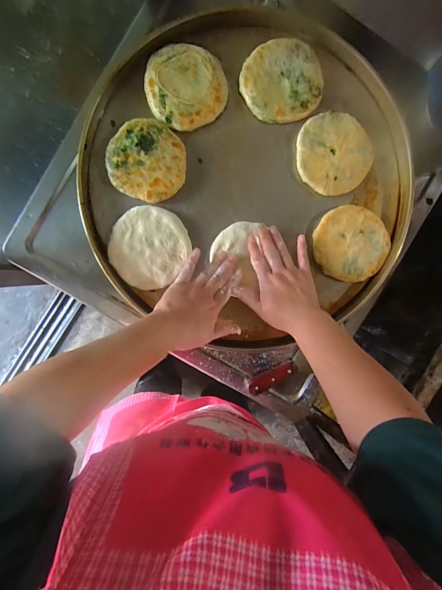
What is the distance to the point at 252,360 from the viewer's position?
56.7 centimetres

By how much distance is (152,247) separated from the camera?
492 millimetres

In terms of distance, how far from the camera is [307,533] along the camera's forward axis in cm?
19.3

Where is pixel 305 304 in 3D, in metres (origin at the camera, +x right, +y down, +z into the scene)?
(0.120, 0.013, 0.440)

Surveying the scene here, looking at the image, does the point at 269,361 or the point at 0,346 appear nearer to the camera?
the point at 269,361

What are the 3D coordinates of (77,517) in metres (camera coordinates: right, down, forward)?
(-0.091, 0.140, 0.194)

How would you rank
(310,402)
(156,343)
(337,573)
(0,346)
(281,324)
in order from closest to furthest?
(337,573) → (156,343) → (281,324) → (310,402) → (0,346)

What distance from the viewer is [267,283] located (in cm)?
47.5

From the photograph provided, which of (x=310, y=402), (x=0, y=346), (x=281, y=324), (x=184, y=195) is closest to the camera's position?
(x=281, y=324)

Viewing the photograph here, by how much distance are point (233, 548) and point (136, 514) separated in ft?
0.22

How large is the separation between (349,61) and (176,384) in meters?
1.07

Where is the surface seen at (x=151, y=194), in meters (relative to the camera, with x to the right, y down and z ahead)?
(-0.108, -0.157, 0.481)

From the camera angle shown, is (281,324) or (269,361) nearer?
(281,324)

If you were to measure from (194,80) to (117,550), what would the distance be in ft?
1.83

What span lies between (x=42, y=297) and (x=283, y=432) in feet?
3.66

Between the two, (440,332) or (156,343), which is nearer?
(156,343)

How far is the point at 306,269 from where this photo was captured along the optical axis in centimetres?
47.8

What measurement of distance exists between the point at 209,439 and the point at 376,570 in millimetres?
152

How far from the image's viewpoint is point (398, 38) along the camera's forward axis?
0.49 metres

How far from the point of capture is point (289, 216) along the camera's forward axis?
51.5cm

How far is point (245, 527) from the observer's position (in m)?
0.19

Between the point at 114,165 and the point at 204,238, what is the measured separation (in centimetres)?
17.8

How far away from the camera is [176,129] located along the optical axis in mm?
480
